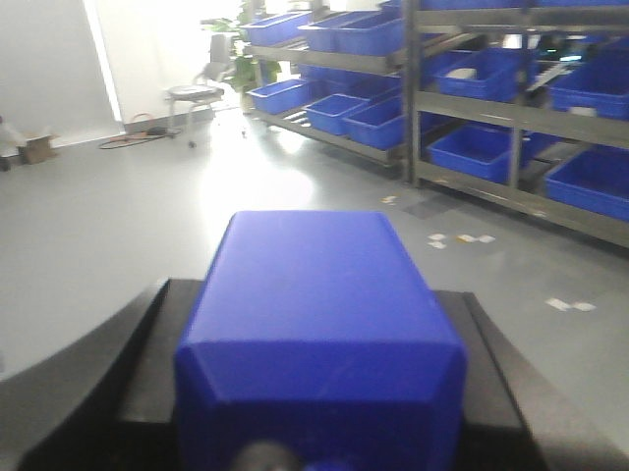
Query: farther from camera: pixel (291,268) or pixel (89,299)?
Result: pixel (89,299)
Query: Distance from camera to pixel (537,18): does it exceed 100 centimetres?
Result: yes
Query: How far off is pixel (549,250) from pixel (397,245)? Use centimetres. A rough figure will do. Just the number.
Result: 223
Query: I want the one farther from the camera, pixel (377,238) or pixel (549,250).
Result: pixel (549,250)
Query: Is pixel (397,245) or is pixel (128,277) the farther one from the camera?
Result: pixel (128,277)
Query: how far is it pixel (377,238) to pixel (128,277)
Use centimetres. A rough figure will do. Just the number.
Result: 225
Query: How long would a straight line from pixel (291,268) to pixel (89,299) be? Use centimetres. A rough figure will do. Just the number.
Result: 218
